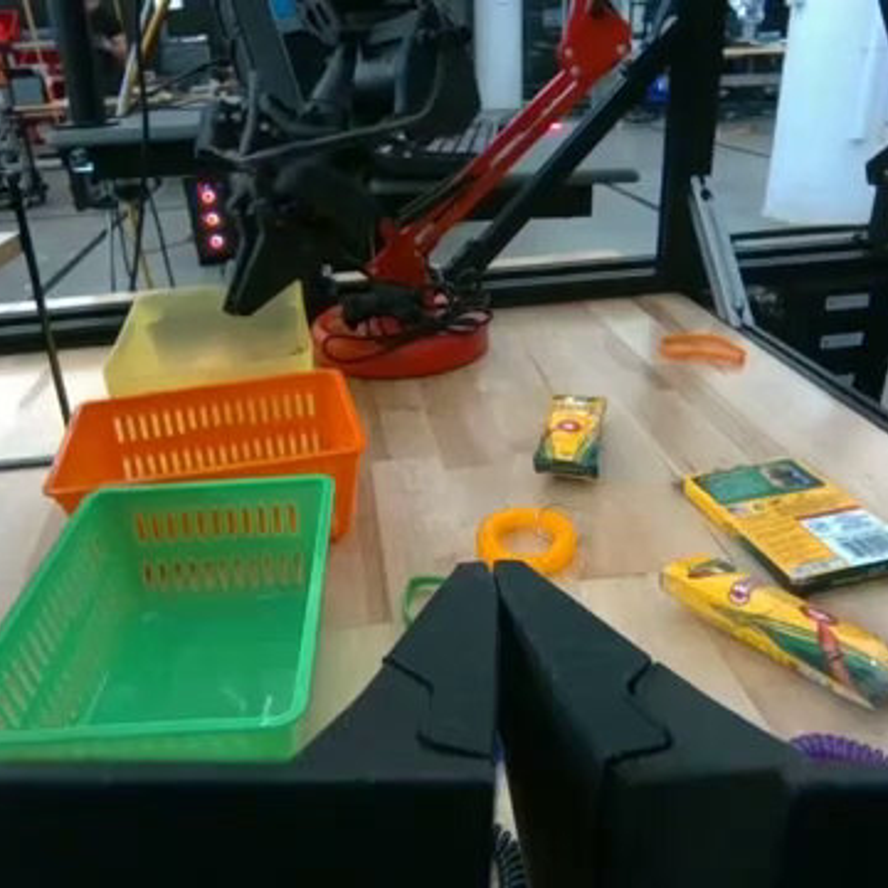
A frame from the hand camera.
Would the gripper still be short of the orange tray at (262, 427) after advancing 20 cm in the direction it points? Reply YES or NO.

YES.

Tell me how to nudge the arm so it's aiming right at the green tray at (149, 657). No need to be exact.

13 cm left and 15 cm down in the gripper frame.

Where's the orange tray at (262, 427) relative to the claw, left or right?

Left, judging by the image.

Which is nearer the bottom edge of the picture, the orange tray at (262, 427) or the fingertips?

The fingertips are nearer the bottom of the picture than the orange tray at (262, 427).

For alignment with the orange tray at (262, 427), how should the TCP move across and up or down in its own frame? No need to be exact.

The in-plane displacement from the gripper axis to the orange tray at (262, 427) amounts to 11 cm left and 9 cm down.

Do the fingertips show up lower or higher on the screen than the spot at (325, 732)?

In the picture, the fingertips appear higher than the spot at (325, 732).

